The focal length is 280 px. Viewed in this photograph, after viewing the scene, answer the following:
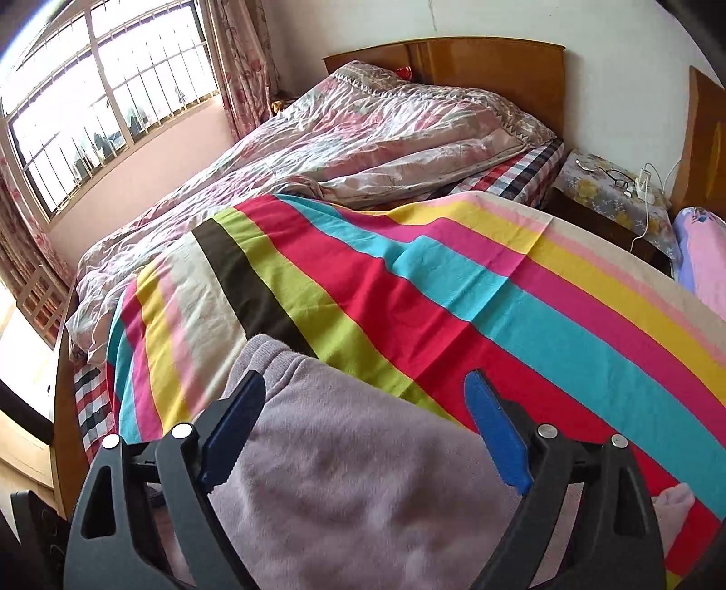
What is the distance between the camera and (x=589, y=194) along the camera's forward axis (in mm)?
669

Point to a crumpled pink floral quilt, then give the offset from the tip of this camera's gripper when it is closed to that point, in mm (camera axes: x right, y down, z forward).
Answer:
(363, 136), offset (-9, -703, 872)

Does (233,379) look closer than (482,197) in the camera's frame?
Yes

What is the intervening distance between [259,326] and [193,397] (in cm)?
9.5

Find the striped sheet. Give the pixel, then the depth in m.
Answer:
[454, 291], 0.243 m

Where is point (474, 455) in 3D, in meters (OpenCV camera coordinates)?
(0.055, 0.078, 0.117)

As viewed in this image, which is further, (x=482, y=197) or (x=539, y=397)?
(x=482, y=197)

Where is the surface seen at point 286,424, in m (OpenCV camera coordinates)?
(-0.043, 0.068, 0.139)

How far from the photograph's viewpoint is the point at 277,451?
0.13 metres

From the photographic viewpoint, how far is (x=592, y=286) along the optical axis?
0.21 m

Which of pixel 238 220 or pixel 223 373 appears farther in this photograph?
pixel 238 220

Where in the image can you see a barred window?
(100, 91)

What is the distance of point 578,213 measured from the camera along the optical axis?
2.431 feet

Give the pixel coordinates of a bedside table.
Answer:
(608, 191)

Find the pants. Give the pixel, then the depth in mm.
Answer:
(354,490), 115 mm

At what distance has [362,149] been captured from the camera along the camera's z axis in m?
0.75

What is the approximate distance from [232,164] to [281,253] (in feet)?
3.57

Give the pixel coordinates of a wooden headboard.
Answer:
(477, 59)

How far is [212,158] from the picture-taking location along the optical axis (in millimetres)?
1624

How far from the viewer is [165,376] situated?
22.8 centimetres

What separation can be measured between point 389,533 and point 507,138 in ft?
3.72

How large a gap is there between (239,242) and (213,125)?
1911 millimetres

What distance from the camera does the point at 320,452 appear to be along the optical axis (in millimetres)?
129
